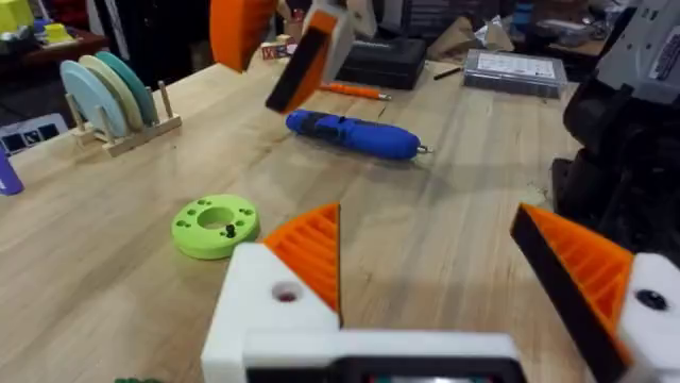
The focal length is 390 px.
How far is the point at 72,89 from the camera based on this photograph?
1.736 feet

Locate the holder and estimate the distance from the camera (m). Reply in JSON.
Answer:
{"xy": [122, 143], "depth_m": 0.550}

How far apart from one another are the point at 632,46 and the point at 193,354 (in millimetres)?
444

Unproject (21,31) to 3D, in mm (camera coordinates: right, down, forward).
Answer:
(-983, -511, 1206)

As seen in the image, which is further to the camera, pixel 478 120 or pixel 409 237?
pixel 478 120

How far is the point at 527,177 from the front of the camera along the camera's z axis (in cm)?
53.4

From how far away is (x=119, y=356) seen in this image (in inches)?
12.02

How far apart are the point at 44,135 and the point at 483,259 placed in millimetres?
1524

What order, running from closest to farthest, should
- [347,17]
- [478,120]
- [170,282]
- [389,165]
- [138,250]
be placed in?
[347,17] → [170,282] → [138,250] → [389,165] → [478,120]

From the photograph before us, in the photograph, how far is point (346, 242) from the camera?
417mm

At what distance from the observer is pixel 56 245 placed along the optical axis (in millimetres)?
403

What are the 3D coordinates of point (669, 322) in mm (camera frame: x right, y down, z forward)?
(92, 35, 107)

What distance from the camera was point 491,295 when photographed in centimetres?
36.6

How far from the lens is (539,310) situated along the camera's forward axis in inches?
13.95

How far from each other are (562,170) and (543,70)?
40.0cm

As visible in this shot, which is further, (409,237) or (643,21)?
(409,237)

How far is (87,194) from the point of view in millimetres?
476

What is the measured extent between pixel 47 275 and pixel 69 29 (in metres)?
1.480
